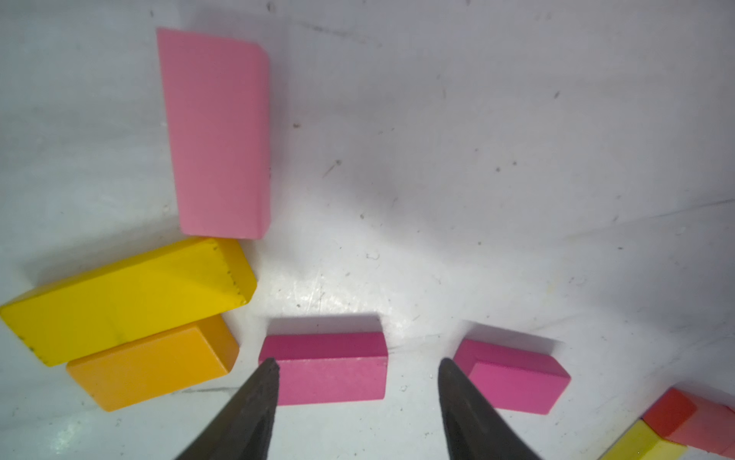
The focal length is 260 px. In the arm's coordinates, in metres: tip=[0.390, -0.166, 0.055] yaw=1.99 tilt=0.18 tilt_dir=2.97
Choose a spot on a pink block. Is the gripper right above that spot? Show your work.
Pink block: at (213, 69)
Where the gripper would land: (354, 311)
Error right in the picture ≈ -0.043 m
Error up in the picture ≈ 0.095 m
Picture right, in the arm's axes = (cos(yaw), sin(yaw)) = (cos(1.99), sin(1.99)) = (-0.407, 0.913)
Picture up, in the arm's axes = (-sin(yaw), cos(yaw)) = (-0.913, -0.407)
Move = error right × picture right + error up × picture up = -0.043 × (-0.407, 0.913) + 0.095 × (-0.913, -0.407) = (-0.069, -0.078) m
Target = tip + move = (0.390, -0.166) + (-0.069, -0.078) = (0.321, -0.244) m
Length of the move = √((-0.069)² + (-0.078)²) = 0.104 m
Lined up (within 0.02 m)? 0.104 ≥ 0.02, so no
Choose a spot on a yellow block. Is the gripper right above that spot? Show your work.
Yellow block: at (190, 280)
Where the gripper would land: (354, 311)
Error right in the picture ≈ -0.066 m
Error up in the picture ≈ 0.027 m
Picture right, in the arm's axes = (cos(yaw), sin(yaw)) = (cos(1.99), sin(1.99)) = (-0.407, 0.913)
Picture up, in the arm's axes = (-sin(yaw), cos(yaw)) = (-0.913, -0.407)
Move = error right × picture right + error up × picture up = -0.066 × (-0.407, 0.913) + 0.027 × (-0.913, -0.407) = (0.002, -0.071) m
Target = tip + move = (0.390, -0.166) + (0.002, -0.071) = (0.392, -0.237) m
Length of the move = √(0.002² + (-0.071)²) = 0.071 m
Lined up (within 0.02 m)? 0.071 ≥ 0.02, so no
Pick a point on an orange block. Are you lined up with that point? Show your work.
Orange block: at (134, 372)
Where the gripper would land: (354, 311)
Error right in the picture ≈ -0.099 m
Error up in the picture ≈ -0.015 m
Picture right, in the arm's axes = (cos(yaw), sin(yaw)) = (cos(1.99), sin(1.99)) = (-0.407, 0.913)
Picture up, in the arm's axes = (-sin(yaw), cos(yaw)) = (-0.913, -0.407)
Move = error right × picture right + error up × picture up = -0.099 × (-0.407, 0.913) + (-0.015) × (-0.913, -0.407) = (0.054, -0.084) m
Target = tip + move = (0.390, -0.166) + (0.054, -0.084) = (0.444, -0.250) m
Length of the move = √(0.054² + (-0.084)²) = 0.100 m
Lined up (within 0.02 m)? 0.100 ≥ 0.02, so no
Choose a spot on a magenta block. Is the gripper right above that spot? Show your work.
Magenta block: at (521, 380)
Where the gripper would land: (354, 311)
Error right in the picture ≈ 0.086 m
Error up in the picture ≈ -0.036 m
Picture right, in the arm's axes = (cos(yaw), sin(yaw)) = (cos(1.99), sin(1.99)) = (-0.407, 0.913)
Picture up, in the arm's axes = (-sin(yaw), cos(yaw)) = (-0.913, -0.407)
Move = error right × picture right + error up × picture up = 0.086 × (-0.407, 0.913) + (-0.036) × (-0.913, -0.407) = (-0.002, 0.093) m
Target = tip + move = (0.390, -0.166) + (-0.002, 0.093) = (0.388, -0.073) m
Length of the move = √((-0.002)² + 0.093²) = 0.093 m
Lined up (within 0.02 m)? 0.093 ≥ 0.02, so no
